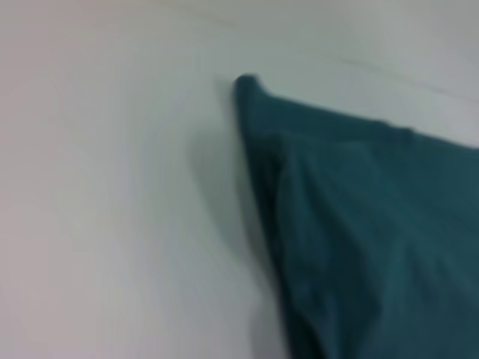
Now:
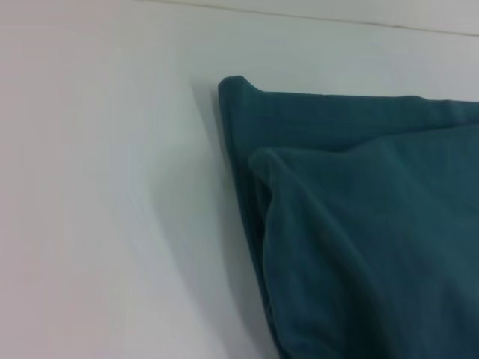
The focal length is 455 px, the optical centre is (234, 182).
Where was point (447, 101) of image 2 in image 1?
[408, 128]
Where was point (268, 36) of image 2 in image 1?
[272, 53]
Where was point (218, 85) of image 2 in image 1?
[236, 80]
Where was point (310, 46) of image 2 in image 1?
[305, 67]
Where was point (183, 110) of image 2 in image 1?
[206, 96]
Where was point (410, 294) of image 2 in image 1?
[381, 248]
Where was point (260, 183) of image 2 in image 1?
[270, 157]
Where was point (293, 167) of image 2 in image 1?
[299, 146]
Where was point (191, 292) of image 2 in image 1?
[211, 233]
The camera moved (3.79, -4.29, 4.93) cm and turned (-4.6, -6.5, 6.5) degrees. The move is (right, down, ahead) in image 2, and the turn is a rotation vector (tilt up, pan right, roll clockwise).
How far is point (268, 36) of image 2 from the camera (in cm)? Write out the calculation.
Match in image 1: (272, 53)
Lens distortion: small
With the camera's turn undone = (272, 53) rotated by (4.6, 6.5, -6.5) degrees = (309, 4)
Disparity in x = 309 − 268 = 41 px
Pixels from centre = 309 − 234 = 75 px
Depth = (focal length × move right − pixels from centre × move ahead) / disparity = (455 × 3.79 − 75 × 4.93) / 41 = (1724.45 − 369.75) / 41 = 1354.7 / 41 = 33.0 cm
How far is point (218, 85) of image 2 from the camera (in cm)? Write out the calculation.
Match in image 1: (236, 80)
Lens distortion: small
With the camera's turn undone = (236, 80) rotated by (4.6, 6.5, -6.5) degrees = (274, 38)
Disparity in x = 274 − 218 = 56 px
Pixels from centre = 274 − 234 = 40 px
Depth = (focal length × move right − pixels from centre × move ahead) / disparity = (455 × 3.79 − 40 × 4.93) / 56 = (1724.45 − 197.2) / 56 = 1527.25 / 56 = 27.3 cm
